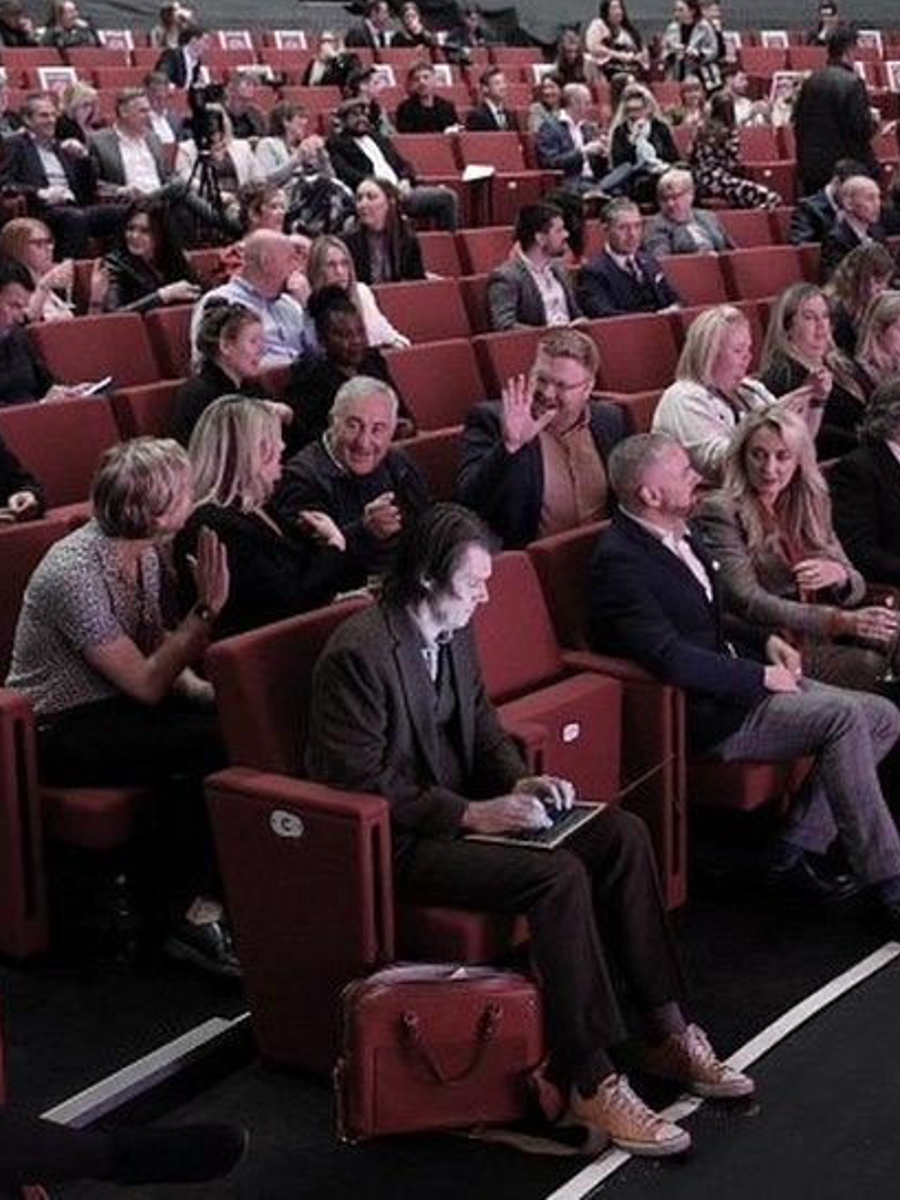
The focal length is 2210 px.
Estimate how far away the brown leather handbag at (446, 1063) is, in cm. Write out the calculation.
Opposite edges: (334, 1089), (555, 1089)
True span ≈ 32.4 cm
Apparent span = 555 - 334 = 221 px
Distance from the camera = focal length * true span / apparent span = 2210 * 32.4 / 221 = 324.0 cm
